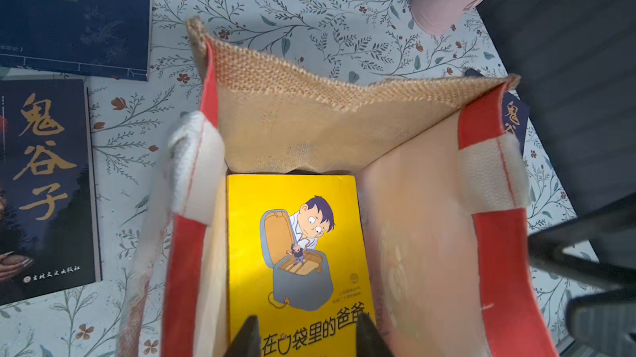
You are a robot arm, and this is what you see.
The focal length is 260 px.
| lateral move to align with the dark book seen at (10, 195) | Left: 11.2 inches. |
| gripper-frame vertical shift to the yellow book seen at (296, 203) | Down: 1.8 inches. |
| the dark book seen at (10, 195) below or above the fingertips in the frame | Above. |
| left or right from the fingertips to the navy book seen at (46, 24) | Left. |
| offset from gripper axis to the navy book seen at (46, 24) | Left: 11.7 inches, then up: 3.9 inches. |
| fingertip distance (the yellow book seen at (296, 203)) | 6.3 inches. |
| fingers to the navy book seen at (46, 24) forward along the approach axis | 11.2 inches. |
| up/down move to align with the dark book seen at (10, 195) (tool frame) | Down: 1.6 inches. |
